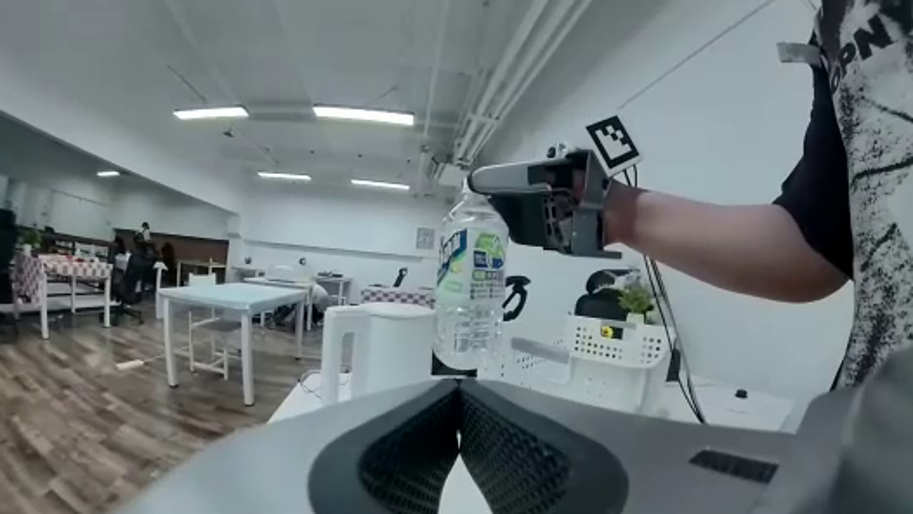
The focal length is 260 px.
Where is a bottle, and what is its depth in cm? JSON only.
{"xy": [469, 296], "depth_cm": 23.9}
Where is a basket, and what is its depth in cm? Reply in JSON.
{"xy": [608, 363], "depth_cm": 24.1}
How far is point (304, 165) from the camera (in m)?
5.36
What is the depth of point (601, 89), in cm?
156.8
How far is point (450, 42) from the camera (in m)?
2.55
